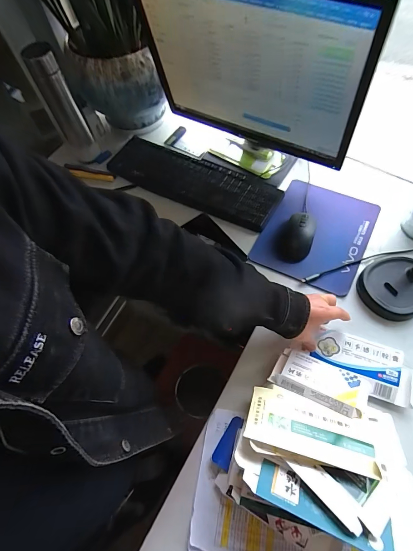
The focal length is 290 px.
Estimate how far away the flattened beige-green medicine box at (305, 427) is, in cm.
41.7
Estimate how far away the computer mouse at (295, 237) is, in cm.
58.9
